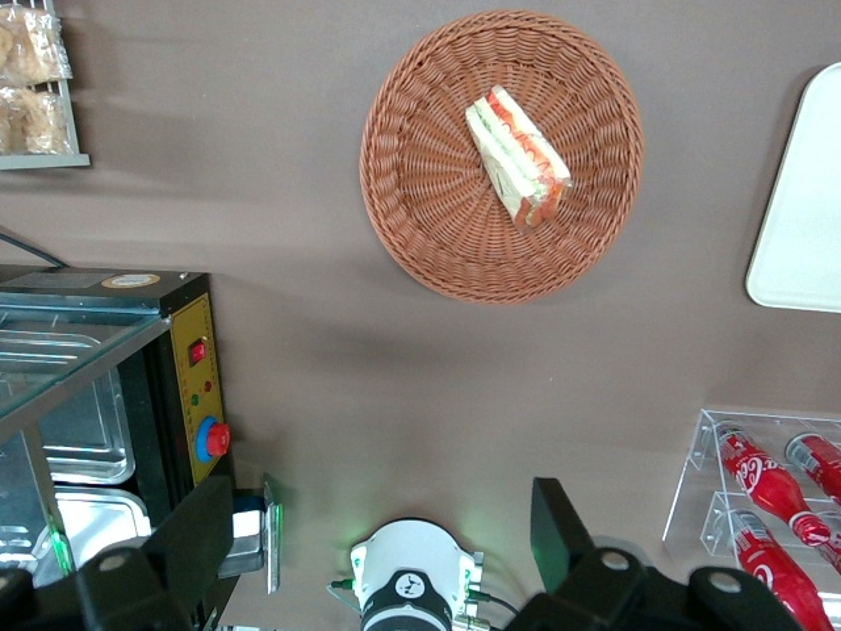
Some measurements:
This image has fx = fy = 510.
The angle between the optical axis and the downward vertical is 20°.
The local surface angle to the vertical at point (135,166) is 90°.
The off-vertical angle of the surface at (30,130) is 75°.
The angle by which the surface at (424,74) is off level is 53°.
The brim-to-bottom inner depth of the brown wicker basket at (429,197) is 4.2 cm.
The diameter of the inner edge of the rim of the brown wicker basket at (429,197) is 27.4 cm.
